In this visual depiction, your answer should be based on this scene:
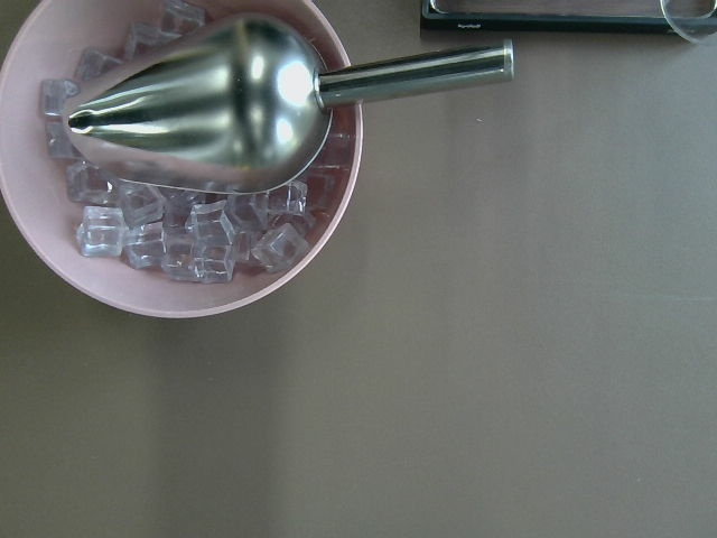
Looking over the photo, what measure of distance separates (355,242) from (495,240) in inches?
3.99

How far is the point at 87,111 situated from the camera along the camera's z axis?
0.285m

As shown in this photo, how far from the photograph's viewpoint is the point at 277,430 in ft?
1.246

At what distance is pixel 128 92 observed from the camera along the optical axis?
277 millimetres

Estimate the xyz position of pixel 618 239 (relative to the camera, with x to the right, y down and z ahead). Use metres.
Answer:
(0.187, -0.020, 0.374)

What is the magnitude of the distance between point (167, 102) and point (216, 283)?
11.2 centimetres

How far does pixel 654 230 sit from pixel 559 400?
141 millimetres

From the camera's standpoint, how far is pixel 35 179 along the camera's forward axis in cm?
30.2

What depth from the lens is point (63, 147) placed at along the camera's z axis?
313 mm

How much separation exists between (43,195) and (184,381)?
15.8 cm

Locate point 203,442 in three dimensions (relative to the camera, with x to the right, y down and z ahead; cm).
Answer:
(-11.5, 12.8, 38.1)

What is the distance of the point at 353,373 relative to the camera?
0.378m

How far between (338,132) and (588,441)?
283 mm

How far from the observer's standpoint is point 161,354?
0.379 m

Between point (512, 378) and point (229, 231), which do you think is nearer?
point (229, 231)

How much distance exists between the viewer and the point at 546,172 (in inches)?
14.69

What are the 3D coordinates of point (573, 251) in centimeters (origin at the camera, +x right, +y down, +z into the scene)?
(15.4, -1.1, 37.4)

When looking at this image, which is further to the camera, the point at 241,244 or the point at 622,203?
the point at 622,203

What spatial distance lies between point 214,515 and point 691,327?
0.375 m

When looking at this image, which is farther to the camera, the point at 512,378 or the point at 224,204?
the point at 512,378

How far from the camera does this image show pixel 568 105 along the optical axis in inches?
14.64
